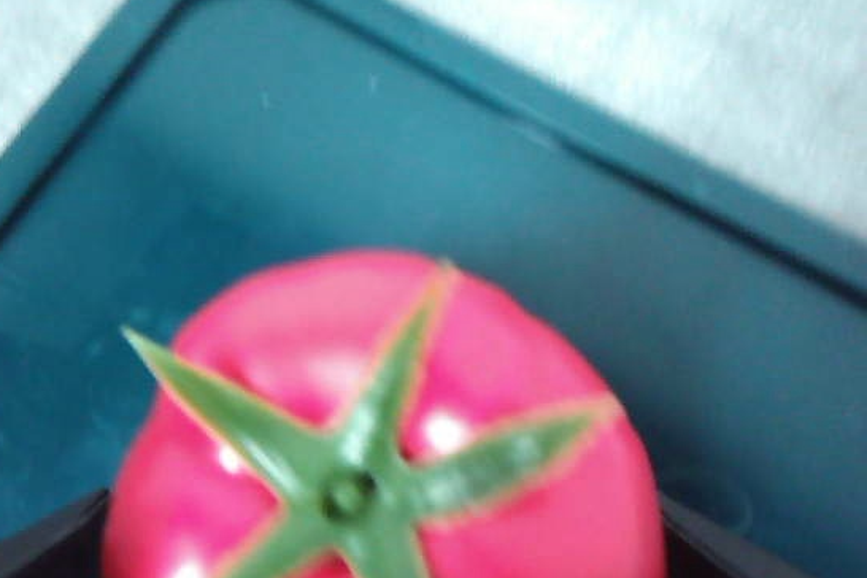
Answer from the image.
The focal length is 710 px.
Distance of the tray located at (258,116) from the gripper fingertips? 9.6 centimetres
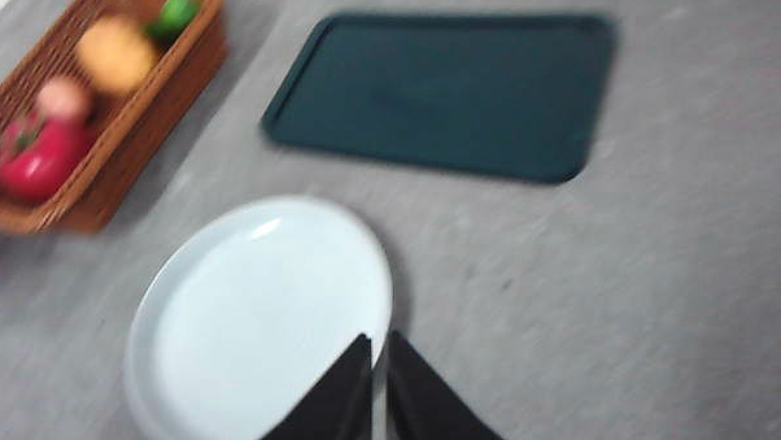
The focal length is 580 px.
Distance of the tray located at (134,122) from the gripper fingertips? 41.8 centimetres
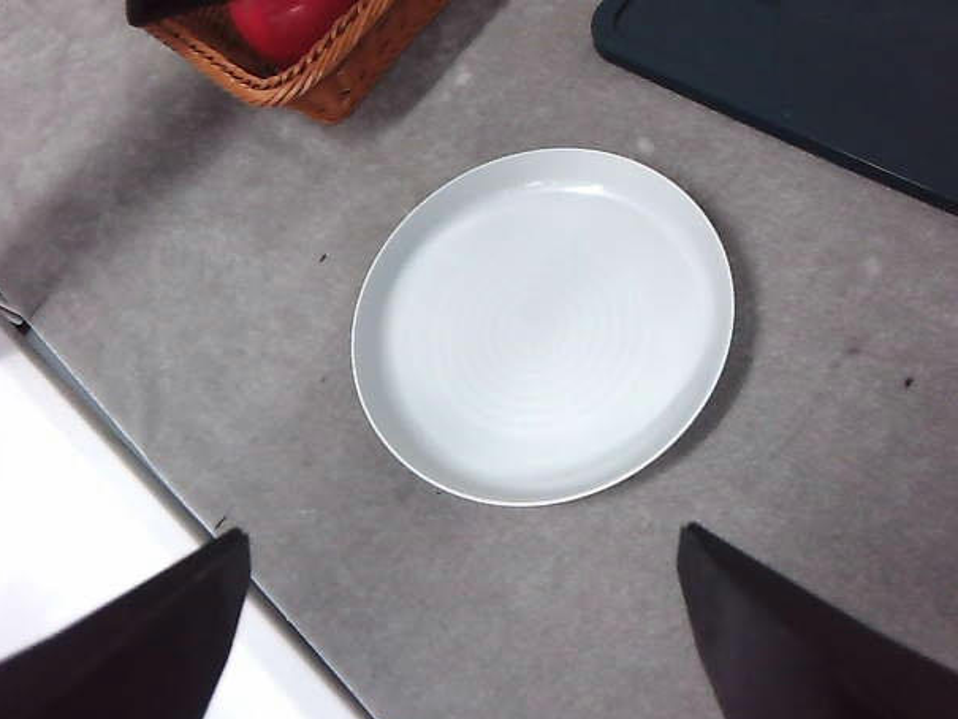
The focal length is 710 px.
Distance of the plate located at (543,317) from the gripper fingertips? 24.3 centimetres
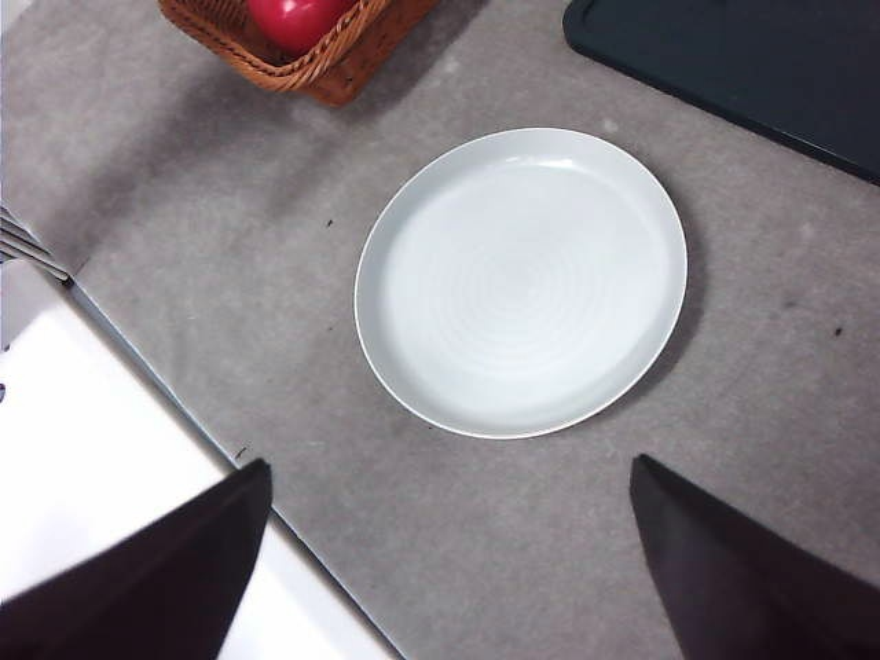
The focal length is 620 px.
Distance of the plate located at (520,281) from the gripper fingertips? 24.1 centimetres
